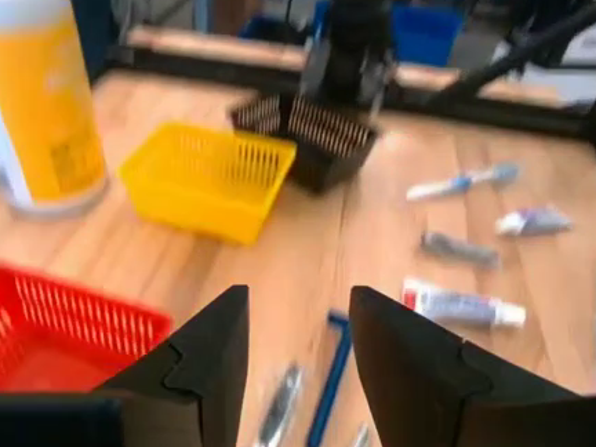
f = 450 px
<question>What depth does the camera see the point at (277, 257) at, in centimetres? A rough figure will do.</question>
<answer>about 43 centimetres</answer>
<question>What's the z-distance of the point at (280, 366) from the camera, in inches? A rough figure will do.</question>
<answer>about 14 inches</answer>
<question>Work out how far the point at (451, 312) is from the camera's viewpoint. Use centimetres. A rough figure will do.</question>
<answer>about 39 centimetres</answer>
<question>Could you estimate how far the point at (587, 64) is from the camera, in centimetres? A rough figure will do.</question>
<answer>about 262 centimetres</answer>
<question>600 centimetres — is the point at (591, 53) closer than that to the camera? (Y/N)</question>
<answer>Y</answer>
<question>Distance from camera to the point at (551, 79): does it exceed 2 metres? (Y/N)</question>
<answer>Y</answer>
